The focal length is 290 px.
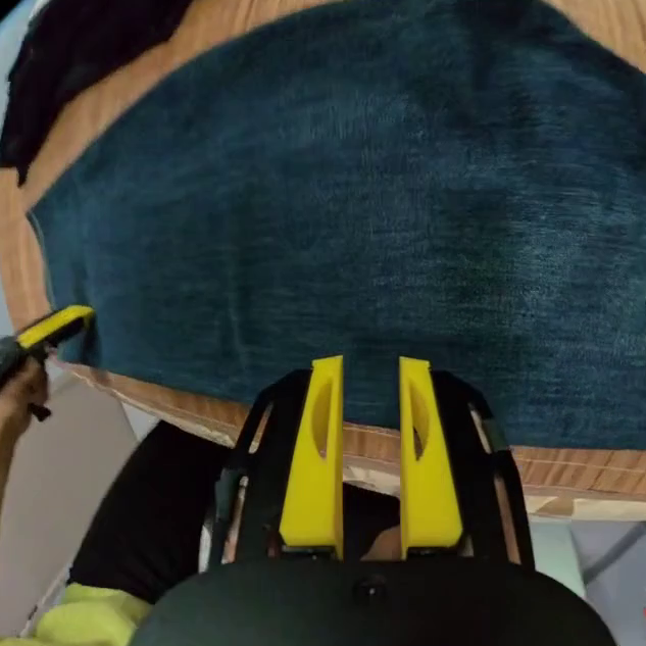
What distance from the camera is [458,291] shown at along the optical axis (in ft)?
0.527

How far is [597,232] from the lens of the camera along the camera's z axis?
4.31 inches

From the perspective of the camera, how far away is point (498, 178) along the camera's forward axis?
0.132 meters

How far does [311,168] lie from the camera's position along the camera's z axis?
0.567 ft

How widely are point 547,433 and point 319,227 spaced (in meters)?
0.210

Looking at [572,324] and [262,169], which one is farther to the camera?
[262,169]

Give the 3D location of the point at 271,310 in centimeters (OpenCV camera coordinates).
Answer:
(-3.8, -1.0, 21.3)

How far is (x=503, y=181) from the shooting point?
13.1 centimetres

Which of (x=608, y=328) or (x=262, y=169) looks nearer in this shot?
(x=608, y=328)

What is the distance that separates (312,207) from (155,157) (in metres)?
0.162

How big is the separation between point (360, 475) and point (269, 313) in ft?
0.545

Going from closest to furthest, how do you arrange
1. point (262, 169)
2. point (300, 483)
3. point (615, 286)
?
point (300, 483), point (615, 286), point (262, 169)

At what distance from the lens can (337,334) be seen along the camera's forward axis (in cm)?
19.8

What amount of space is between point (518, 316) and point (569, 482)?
0.171 meters

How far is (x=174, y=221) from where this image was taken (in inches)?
8.85

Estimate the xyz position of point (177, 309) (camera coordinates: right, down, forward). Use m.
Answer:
(-0.135, -0.016, 0.250)

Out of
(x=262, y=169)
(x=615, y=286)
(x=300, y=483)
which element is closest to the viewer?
(x=300, y=483)

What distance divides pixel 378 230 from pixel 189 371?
0.709ft

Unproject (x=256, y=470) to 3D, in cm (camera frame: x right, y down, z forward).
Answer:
(-2.0, 4.0, 7.2)

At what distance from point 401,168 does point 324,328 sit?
11.5cm

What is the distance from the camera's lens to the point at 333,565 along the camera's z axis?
0.136ft

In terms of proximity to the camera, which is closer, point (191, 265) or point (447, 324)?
point (447, 324)

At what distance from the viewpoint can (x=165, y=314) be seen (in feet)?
0.846
